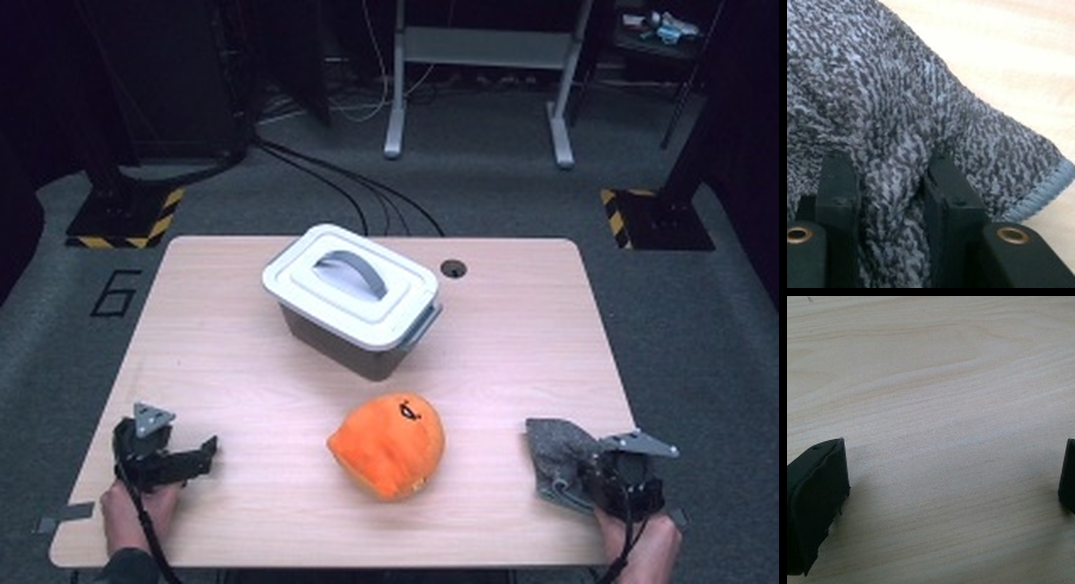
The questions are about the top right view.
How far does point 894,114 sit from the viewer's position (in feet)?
0.353

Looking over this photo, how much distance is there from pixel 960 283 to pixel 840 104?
55 mm

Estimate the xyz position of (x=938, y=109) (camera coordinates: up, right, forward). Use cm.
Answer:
(1.1, 0.2, 12.0)

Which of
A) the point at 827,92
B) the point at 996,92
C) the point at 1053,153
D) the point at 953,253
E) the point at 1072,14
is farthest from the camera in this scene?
the point at 1072,14

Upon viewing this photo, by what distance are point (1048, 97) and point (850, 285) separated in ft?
0.401

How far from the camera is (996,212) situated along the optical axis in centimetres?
10.9

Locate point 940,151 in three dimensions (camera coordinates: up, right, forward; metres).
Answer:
(-0.002, 0.002, 0.111)

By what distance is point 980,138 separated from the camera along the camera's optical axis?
0.123 meters

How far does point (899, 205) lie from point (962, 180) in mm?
16

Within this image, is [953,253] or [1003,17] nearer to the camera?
[953,253]

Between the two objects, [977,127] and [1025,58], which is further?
[1025,58]

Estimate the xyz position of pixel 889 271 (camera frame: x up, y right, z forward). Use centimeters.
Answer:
(-3.0, -1.0, 8.6)

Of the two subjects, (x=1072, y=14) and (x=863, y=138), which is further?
(x=1072, y=14)

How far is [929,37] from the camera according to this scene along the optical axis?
0.547 ft

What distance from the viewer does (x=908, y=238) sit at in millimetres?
90

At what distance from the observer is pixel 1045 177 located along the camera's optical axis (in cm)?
11.9

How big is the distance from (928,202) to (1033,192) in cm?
3.9

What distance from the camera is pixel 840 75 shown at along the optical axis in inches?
4.13

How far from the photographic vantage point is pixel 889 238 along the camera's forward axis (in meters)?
0.088

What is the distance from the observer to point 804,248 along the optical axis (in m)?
0.064

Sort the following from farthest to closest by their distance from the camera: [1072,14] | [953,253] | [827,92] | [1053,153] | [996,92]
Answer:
1. [1072,14]
2. [996,92]
3. [1053,153]
4. [827,92]
5. [953,253]

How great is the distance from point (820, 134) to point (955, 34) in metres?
0.092

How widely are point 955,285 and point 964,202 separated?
0.019m
